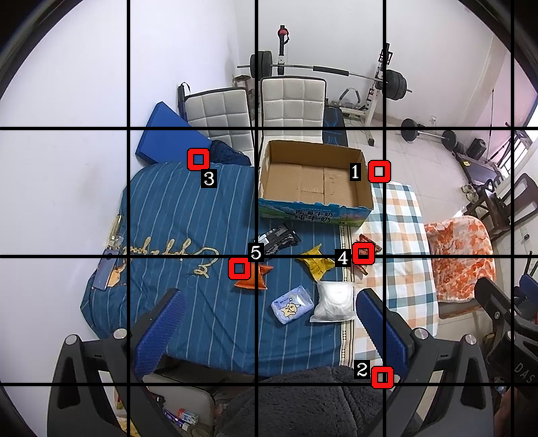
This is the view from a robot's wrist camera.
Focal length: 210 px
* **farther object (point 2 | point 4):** point 2
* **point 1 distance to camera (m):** 1.66
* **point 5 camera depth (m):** 0.57
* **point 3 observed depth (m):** 1.01
